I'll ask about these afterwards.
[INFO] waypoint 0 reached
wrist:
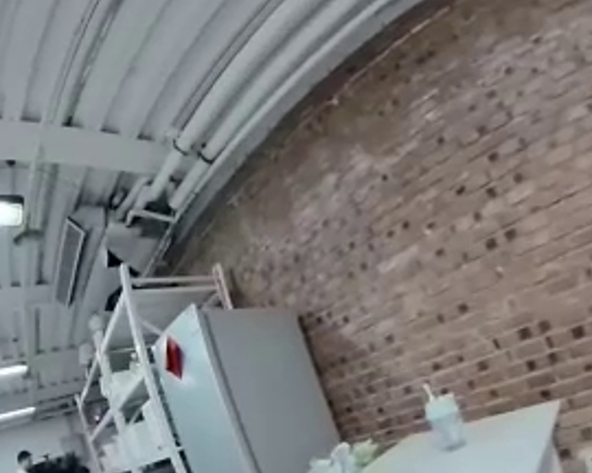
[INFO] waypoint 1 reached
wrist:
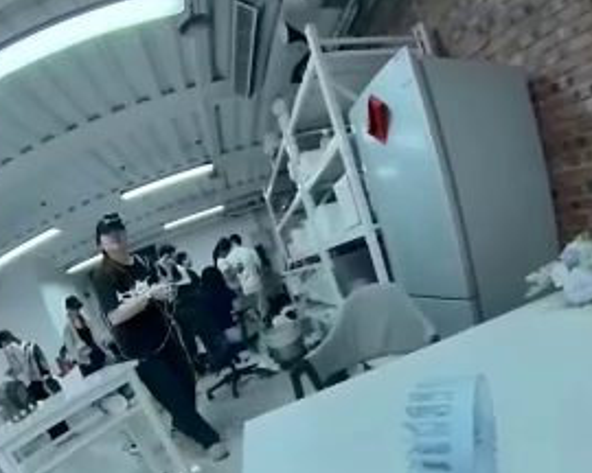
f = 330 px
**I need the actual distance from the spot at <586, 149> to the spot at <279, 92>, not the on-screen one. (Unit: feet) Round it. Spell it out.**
Nine feet

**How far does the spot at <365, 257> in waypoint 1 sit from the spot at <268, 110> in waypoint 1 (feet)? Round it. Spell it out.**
Ten feet

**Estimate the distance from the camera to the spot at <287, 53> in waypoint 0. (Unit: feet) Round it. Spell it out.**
Five feet

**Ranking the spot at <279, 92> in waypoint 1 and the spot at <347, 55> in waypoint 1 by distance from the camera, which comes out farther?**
The spot at <279, 92> in waypoint 1

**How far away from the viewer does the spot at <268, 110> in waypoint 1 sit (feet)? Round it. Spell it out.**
Fifteen feet

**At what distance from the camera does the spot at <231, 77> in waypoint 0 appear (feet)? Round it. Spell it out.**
Six feet

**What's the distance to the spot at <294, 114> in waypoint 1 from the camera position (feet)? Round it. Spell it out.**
Seven feet

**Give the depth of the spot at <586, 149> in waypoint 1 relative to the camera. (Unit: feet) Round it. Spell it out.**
Three feet

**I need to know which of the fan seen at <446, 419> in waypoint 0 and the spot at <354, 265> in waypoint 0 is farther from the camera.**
The spot at <354, 265> in waypoint 0

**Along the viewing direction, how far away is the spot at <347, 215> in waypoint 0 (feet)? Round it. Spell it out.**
Five feet

